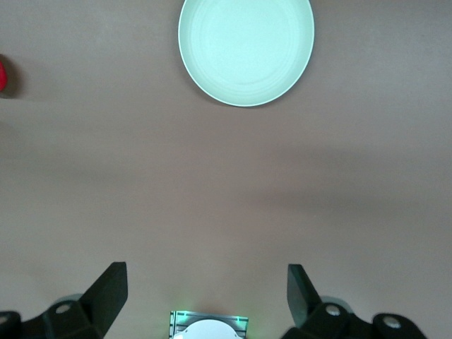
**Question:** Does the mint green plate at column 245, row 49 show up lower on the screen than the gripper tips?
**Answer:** nope

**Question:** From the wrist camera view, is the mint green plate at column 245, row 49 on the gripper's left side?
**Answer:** nope

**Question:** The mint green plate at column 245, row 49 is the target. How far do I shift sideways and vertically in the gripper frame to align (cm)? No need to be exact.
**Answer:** right: 4 centimeters and up: 23 centimeters

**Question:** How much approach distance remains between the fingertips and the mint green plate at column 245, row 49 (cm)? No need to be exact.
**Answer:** about 34 centimeters

